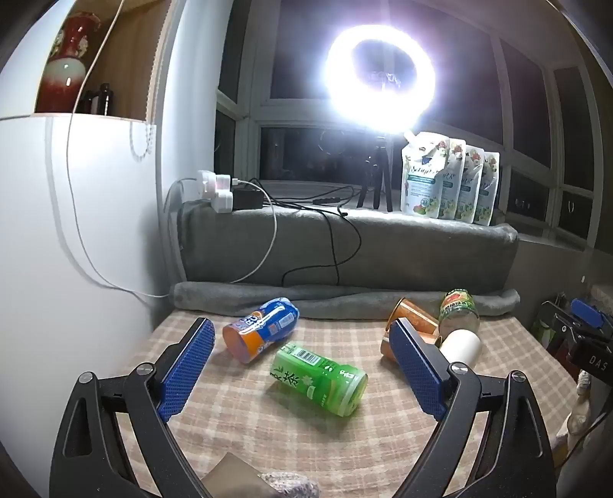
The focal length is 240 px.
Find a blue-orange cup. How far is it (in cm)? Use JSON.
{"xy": [260, 329], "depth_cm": 33.0}
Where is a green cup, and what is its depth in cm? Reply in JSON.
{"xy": [320, 377], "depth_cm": 25.0}
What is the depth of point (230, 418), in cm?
23.0
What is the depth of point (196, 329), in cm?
9.4
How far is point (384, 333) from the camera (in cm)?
40.9
